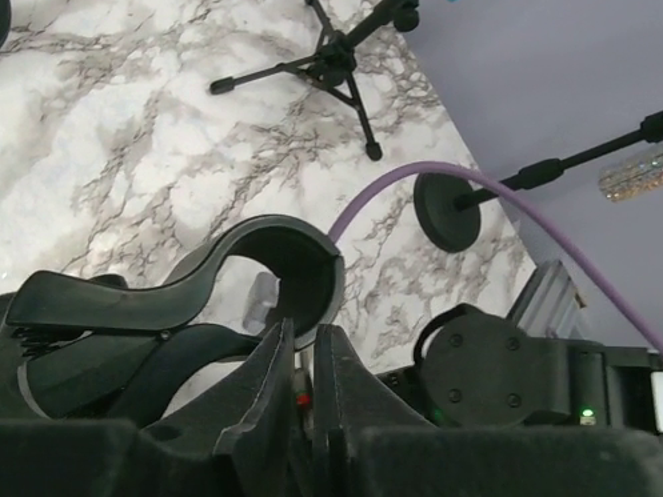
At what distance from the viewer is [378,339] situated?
52.6cm

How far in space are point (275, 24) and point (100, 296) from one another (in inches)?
18.34

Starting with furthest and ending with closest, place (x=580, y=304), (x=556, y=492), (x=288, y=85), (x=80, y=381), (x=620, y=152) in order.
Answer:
(x=580, y=304), (x=620, y=152), (x=288, y=85), (x=80, y=381), (x=556, y=492)

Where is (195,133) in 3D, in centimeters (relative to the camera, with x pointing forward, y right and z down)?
(45.4, -11.7, -9.9)

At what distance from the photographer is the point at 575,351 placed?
30.6cm

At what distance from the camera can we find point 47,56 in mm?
391

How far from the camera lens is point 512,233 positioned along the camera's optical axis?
2.400 feet

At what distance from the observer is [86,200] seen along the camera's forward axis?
38.2 cm

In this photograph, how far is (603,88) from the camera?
61.7 centimetres

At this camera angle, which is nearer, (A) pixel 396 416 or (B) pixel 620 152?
(A) pixel 396 416

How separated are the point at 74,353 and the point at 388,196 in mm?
474

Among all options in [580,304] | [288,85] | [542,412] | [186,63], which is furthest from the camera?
[580,304]

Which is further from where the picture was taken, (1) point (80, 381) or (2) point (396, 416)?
(1) point (80, 381)

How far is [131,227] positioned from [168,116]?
105 mm

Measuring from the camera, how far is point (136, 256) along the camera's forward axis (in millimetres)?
395

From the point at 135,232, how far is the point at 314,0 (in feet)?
1.106

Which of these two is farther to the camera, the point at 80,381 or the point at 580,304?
the point at 580,304

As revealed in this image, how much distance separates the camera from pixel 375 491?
0.102 feet

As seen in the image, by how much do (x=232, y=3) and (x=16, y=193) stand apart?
28.4 centimetres

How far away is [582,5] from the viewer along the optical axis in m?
0.587

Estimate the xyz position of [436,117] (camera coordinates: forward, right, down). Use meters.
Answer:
(0.684, 0.136, -0.169)

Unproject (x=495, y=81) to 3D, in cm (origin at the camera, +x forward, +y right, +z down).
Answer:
(68.1, 21.2, -21.5)
